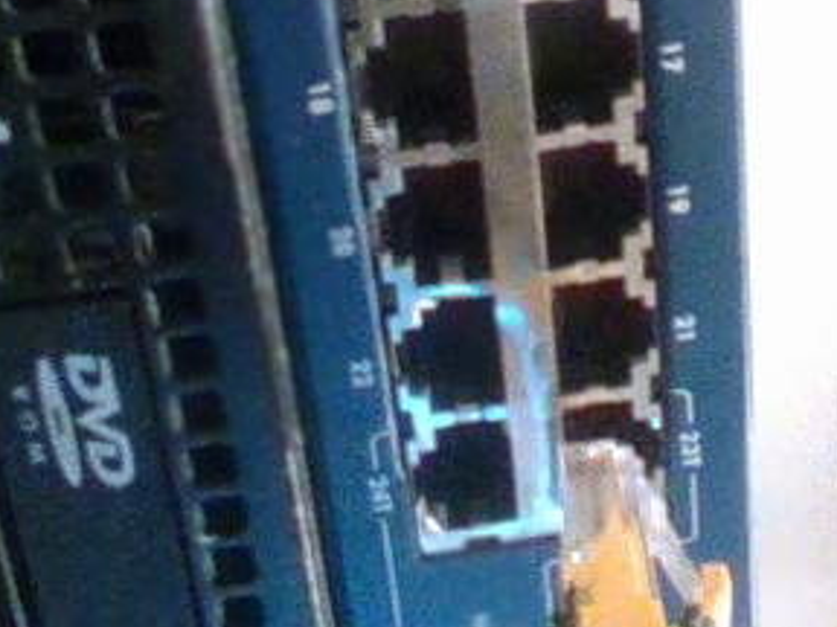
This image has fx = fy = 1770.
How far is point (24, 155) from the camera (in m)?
0.137
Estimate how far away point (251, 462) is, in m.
0.155
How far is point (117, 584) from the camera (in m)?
0.157
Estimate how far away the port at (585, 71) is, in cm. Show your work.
Actual size ≈ 1.1 cm
Opposite edges: (577, 1), (591, 122)
Size in the image = √((591 − 577)² + (122 − 1)²) = 122 px
Distance from the camera = focal length × actual size / size in the image = 1770 × 1.1 / 122 = 16.0 cm
